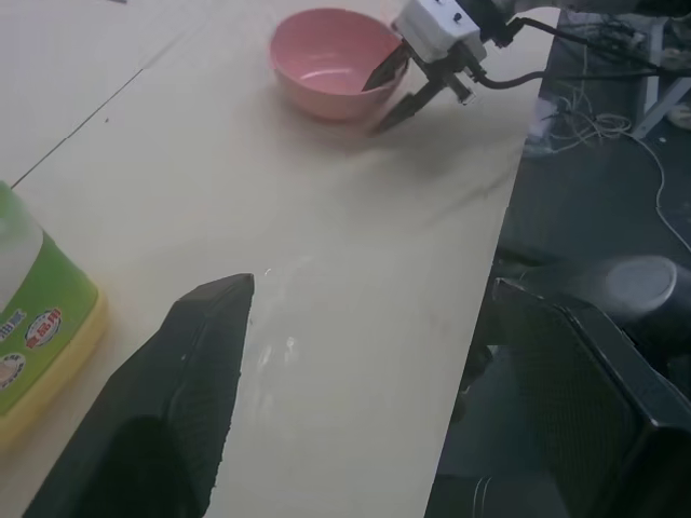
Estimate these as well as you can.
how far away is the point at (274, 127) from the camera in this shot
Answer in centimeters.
40.6 cm from the camera.
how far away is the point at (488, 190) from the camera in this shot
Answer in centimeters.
37.8 cm from the camera.
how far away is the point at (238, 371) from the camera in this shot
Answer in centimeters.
8.8 cm from the camera.
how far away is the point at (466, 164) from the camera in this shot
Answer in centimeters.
39.1 cm from the camera.
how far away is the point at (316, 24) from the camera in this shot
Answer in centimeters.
41.5 cm from the camera.
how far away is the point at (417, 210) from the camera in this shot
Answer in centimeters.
36.4 cm from the camera.
